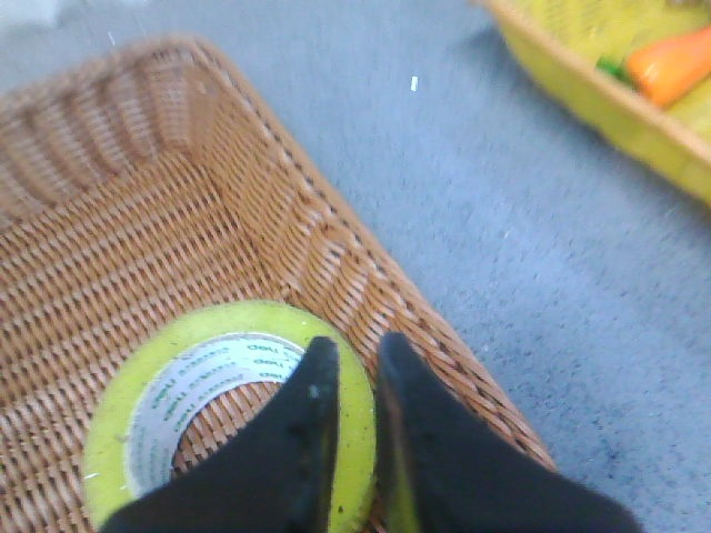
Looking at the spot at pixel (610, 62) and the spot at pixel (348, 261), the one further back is the spot at pixel (610, 62).
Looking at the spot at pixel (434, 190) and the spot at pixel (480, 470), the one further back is the spot at pixel (434, 190).
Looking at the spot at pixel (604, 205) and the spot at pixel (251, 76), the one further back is the spot at pixel (251, 76).
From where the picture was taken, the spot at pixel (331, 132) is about 378 mm away.
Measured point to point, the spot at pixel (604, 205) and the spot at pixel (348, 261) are 180 mm apart.
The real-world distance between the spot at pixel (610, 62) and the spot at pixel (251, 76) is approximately 259 mm.
